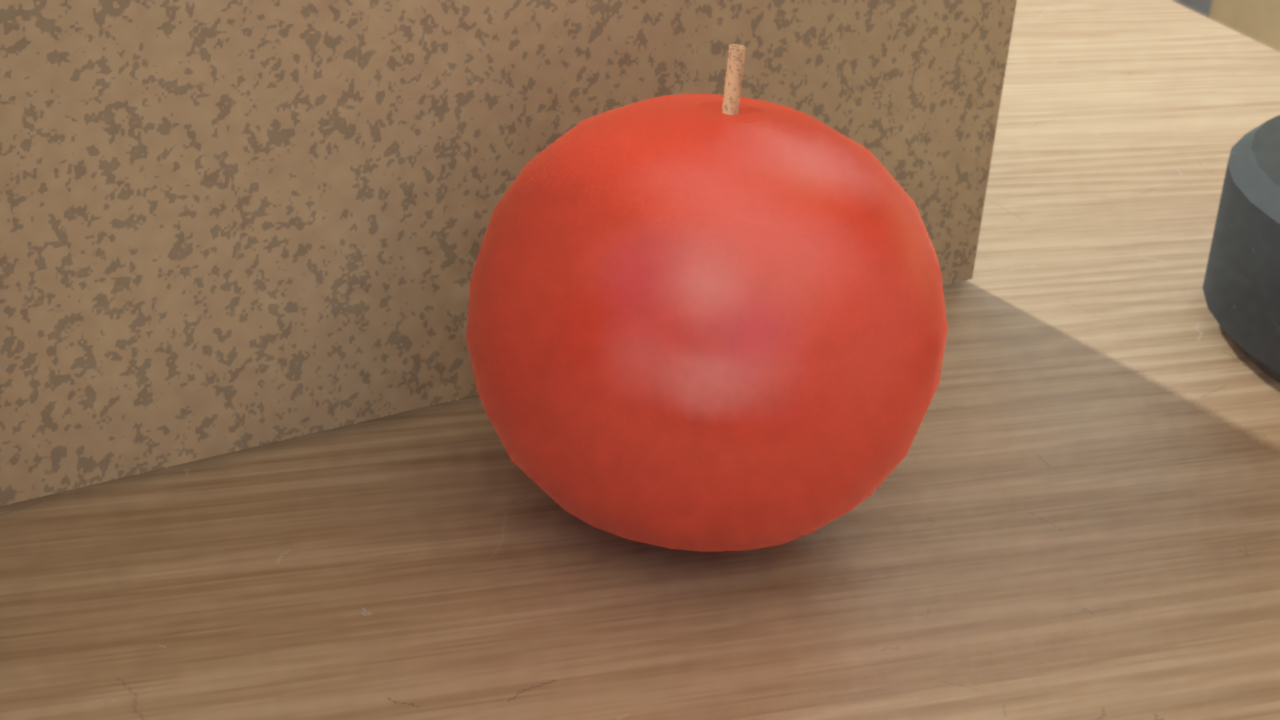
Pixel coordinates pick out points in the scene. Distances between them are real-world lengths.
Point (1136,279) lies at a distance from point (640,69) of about 14.3 centimetres.
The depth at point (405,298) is 40.4 centimetres.
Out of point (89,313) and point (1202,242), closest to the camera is point (89,313).
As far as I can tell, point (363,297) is 39.8 centimetres from the camera.
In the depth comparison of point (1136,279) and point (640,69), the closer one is point (640,69).
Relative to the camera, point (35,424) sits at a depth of 36.7 centimetres.
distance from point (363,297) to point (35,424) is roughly 5.9 centimetres
